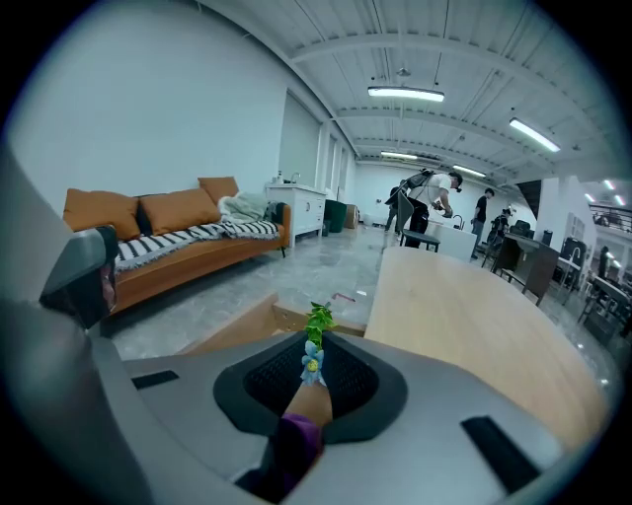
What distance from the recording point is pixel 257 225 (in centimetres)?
112.9

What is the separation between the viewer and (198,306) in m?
0.73

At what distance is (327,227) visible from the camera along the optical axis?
2798 millimetres

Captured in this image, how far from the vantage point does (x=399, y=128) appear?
2.78 metres

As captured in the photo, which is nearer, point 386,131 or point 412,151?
point 386,131

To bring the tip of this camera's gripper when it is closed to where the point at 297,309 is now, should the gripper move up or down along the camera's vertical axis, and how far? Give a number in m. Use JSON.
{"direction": "down", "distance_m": 0.042}

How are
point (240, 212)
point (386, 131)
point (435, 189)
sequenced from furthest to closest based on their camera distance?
point (386, 131)
point (435, 189)
point (240, 212)

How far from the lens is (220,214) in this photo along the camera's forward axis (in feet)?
3.41

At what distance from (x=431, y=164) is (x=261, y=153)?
540.7 cm

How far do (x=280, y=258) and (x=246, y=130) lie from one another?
154.9cm

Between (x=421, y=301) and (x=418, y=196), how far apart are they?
6.815 ft

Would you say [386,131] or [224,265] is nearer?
[224,265]

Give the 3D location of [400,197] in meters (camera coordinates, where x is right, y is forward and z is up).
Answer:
(0.826, 1.277, 0.582)

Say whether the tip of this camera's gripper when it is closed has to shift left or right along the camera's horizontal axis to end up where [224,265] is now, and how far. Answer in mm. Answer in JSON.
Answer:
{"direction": "left", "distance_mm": 592}

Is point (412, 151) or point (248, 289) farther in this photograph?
point (412, 151)

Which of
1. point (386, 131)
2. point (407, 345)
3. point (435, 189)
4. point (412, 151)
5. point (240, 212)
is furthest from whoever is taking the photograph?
point (412, 151)

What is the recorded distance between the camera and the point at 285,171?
225.1 centimetres

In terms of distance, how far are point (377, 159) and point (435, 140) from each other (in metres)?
2.15

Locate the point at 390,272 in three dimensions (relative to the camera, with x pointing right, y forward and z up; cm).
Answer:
(16.2, 30.2, -3.3)

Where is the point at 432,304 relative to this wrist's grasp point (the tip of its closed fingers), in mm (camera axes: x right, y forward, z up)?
(193, 90, -22)

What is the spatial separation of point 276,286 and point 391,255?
84.1cm

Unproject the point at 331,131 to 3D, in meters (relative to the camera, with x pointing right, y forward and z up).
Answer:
(0.400, 3.076, 3.165)

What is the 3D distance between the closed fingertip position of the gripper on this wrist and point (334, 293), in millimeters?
946

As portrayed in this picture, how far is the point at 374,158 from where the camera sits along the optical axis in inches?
181.36

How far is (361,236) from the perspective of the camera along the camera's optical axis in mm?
3228

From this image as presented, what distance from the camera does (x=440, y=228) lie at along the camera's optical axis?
1962 mm

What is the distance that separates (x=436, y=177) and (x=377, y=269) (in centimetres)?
145.2
